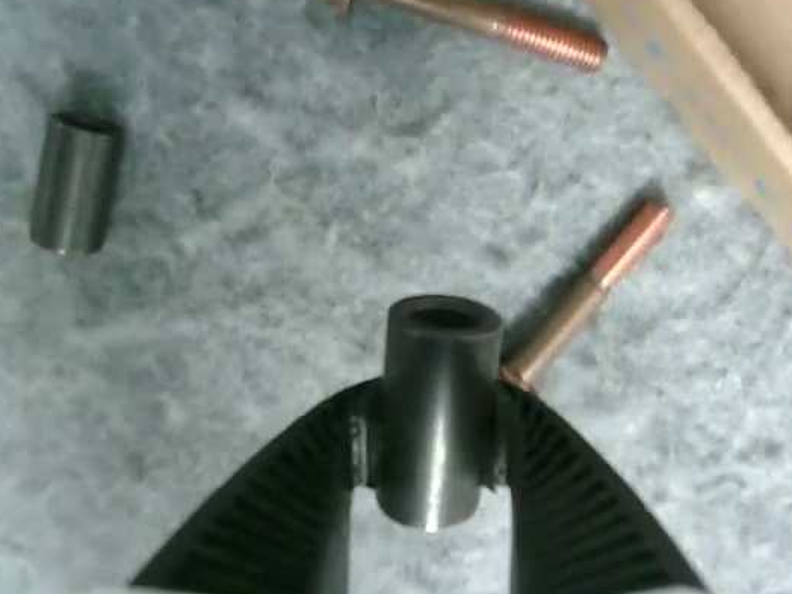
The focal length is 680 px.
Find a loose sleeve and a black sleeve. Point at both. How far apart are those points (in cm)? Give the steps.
Loose sleeve: pixel (77, 180), depth ≈ 17.6 cm
Black sleeve: pixel (443, 363), depth ≈ 10.7 cm
Gap across the image ≈ 10.4 cm
Depth gap = 17.6 − 10.7 = 6.9 cm
Distance = √(gap across the image² + depth gap²) = √(10.4² + 6.9²) = 12.5 cm
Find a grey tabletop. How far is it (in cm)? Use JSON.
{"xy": [241, 363], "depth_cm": 20.6}
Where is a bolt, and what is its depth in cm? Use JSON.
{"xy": [594, 284], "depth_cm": 19.2}
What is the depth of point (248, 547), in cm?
8.1
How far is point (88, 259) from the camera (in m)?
0.195
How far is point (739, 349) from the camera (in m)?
0.207
